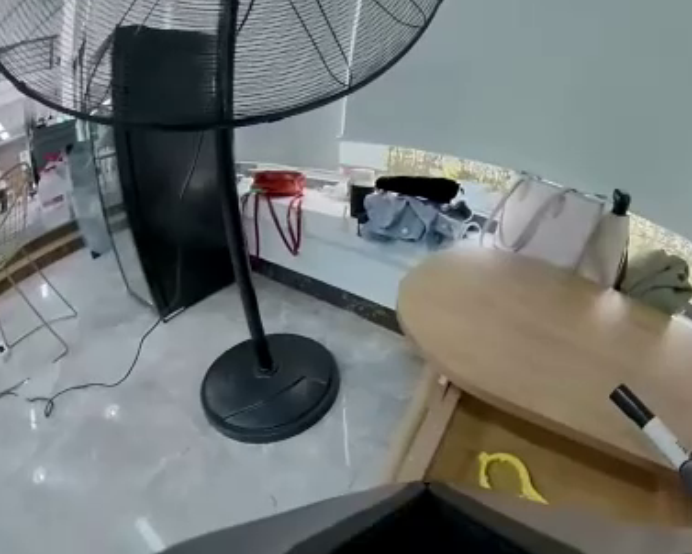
Of pixel column 459, row 417 and pixel column 647, row 153, the more distant from the viewpoint is pixel column 647, row 153.
From pixel column 661, row 197 to pixel column 647, row 153 it is 5.4 in.
The z-distance from the camera to pixel column 562, row 428 is 7.1 in.
In camera coordinates, pixel column 652, row 204 has a depth of 20.4 in.
The distance from the camera to pixel column 248, row 213 comes out to 51.1 in.
Going straight from pixel column 459, row 417 to pixel column 652, row 204 covers 34.4 in.
The depth of pixel column 334, row 237 is 40.7 in.
